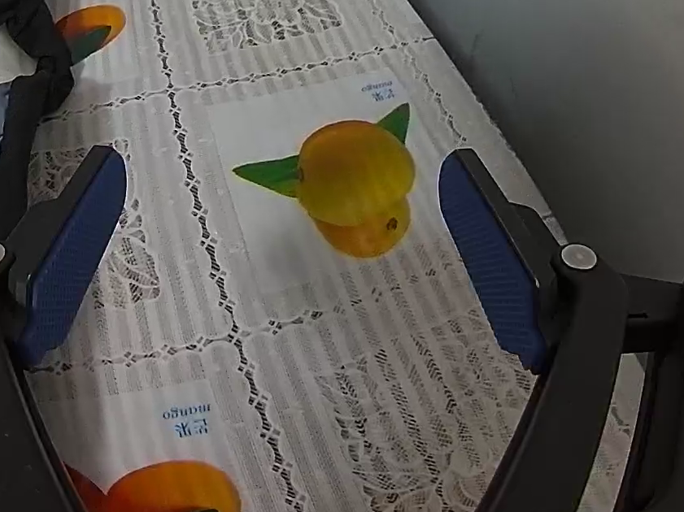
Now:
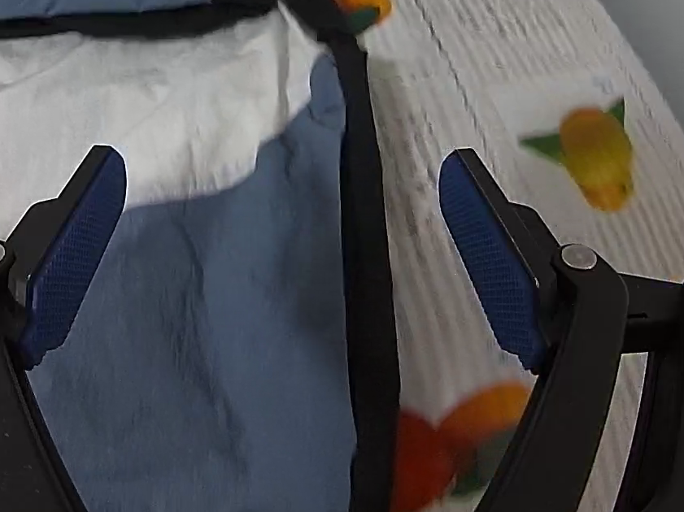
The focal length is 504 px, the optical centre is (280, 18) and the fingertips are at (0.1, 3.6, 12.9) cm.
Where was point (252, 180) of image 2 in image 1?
out of view
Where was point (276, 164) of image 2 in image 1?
out of view
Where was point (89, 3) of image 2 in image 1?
out of view
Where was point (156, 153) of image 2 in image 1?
out of view
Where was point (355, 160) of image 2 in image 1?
out of view
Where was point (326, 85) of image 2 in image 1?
out of view
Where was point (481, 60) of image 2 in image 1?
[212, 74]
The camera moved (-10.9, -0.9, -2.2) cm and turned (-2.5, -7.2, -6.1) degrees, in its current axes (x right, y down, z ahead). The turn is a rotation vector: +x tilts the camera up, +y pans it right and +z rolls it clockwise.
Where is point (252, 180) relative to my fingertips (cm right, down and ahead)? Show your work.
Same point in image 1: out of view, so can't triangulate
Depth by eye ≈ 18.2 cm
Right of the camera ≈ -1.0 cm
Down from the camera ≈ 6.1 cm
Offset = (right, down, depth) - fingertips = (-1.0, 6.1, 18.2) - (0.1, 3.6, 12.9) = (-1.1, 2.5, 5.3) cm
Between the fingers? no
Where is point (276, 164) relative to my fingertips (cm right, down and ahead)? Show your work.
Same point in image 1: out of view, so can't triangulate
Depth by eye ≈ 17.9 cm
Right of the camera ≈ -0.1 cm
Down from the camera ≈ 5.4 cm
Offset = (right, down, depth) - fingertips = (-0.1, 5.4, 17.9) - (0.1, 3.6, 12.9) = (-0.2, 1.8, 5.0) cm
Between the fingers? no
